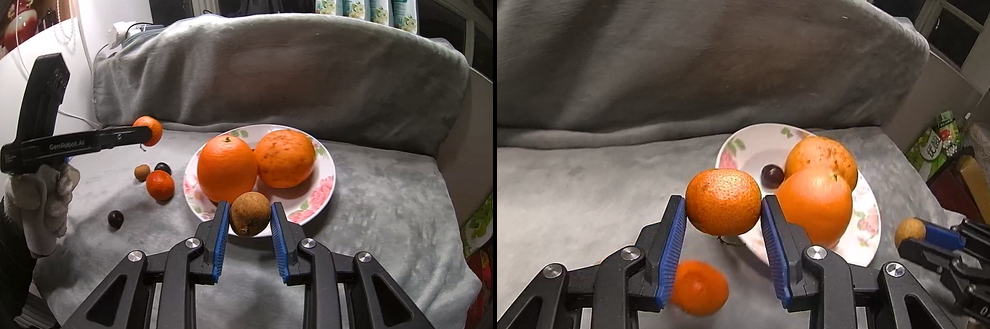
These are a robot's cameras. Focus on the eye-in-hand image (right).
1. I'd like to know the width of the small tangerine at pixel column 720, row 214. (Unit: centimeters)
About 3.4 cm across.
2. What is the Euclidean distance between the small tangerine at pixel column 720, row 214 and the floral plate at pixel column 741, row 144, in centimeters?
Roughly 15.6 cm in a straight line.
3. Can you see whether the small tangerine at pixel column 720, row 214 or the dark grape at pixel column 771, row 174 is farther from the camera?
The dark grape is more distant.
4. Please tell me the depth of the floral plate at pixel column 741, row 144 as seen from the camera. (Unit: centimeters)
I'd estimate 26.0 cm.
